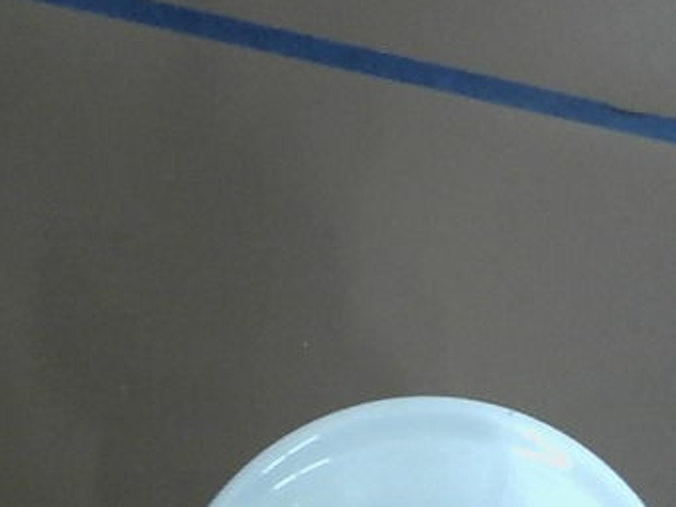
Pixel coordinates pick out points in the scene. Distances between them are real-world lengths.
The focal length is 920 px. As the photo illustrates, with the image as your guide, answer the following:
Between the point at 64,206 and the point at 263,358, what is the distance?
0.091 meters

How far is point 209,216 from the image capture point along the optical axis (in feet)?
1.119

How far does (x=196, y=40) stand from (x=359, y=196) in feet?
0.278

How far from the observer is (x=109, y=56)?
1.134ft

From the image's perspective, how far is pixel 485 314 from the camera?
0.340 metres

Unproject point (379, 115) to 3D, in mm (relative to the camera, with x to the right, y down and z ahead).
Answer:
(16, -52, 346)

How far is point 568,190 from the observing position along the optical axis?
34.6cm

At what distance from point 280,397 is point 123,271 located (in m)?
0.074

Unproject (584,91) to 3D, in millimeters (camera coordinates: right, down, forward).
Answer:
(95, -62, 349)

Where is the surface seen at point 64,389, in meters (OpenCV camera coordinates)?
(-0.098, 0.049, 0.333)

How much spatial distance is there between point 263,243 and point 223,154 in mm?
36

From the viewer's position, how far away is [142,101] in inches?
13.56

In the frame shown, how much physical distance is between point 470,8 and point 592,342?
13.5 cm

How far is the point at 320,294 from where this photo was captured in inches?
13.37

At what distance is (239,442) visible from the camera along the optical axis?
33.4cm

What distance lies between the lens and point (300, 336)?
13.30 inches

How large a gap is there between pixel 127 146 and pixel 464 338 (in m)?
0.143

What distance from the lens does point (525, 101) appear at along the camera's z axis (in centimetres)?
34.8
